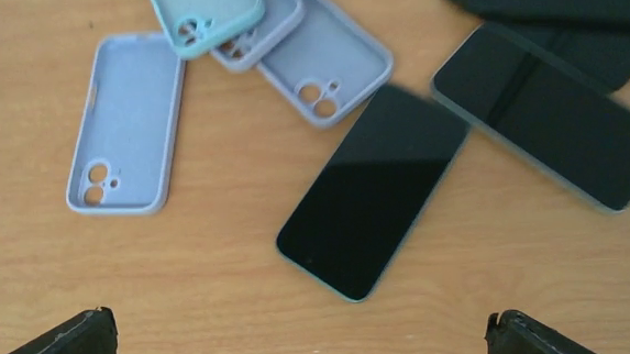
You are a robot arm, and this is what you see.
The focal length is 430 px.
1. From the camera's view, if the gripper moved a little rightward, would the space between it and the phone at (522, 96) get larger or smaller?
smaller
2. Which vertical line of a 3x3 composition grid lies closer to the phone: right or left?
right
